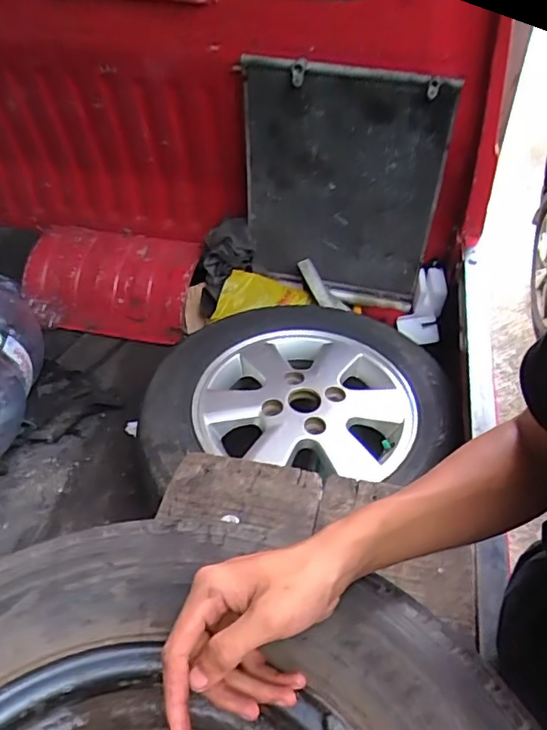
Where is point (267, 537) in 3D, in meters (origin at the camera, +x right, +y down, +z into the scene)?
(-0.005, 0.135, 0.441)

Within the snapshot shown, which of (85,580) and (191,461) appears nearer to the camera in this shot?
(85,580)

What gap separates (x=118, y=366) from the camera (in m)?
1.22

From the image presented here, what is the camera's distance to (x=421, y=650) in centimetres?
37.1

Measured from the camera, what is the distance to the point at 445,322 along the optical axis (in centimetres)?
118.5

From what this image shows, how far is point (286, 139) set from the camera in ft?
3.44

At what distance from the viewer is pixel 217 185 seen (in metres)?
1.30

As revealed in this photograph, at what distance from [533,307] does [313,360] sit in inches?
53.54

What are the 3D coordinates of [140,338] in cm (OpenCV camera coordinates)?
(-31.0, -6.1, 131.4)

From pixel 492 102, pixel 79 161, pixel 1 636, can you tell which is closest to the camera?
pixel 1 636

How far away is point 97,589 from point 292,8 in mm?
813

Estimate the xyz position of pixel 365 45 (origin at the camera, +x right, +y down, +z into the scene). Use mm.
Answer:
(145, -502, 885)

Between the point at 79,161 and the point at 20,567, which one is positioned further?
the point at 79,161

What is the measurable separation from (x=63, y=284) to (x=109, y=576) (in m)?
1.04

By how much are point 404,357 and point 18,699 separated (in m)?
0.80

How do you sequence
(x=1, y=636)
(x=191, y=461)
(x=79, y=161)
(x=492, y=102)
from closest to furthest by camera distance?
(x=1, y=636) → (x=191, y=461) → (x=492, y=102) → (x=79, y=161)

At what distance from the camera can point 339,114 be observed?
981mm

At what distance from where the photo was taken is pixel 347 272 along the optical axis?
3.989 feet

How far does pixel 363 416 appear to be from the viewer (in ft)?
3.08

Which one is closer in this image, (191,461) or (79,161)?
(191,461)

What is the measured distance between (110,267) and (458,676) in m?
1.19

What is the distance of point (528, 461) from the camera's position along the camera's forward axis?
446 mm

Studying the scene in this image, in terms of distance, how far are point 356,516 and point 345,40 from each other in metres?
0.77
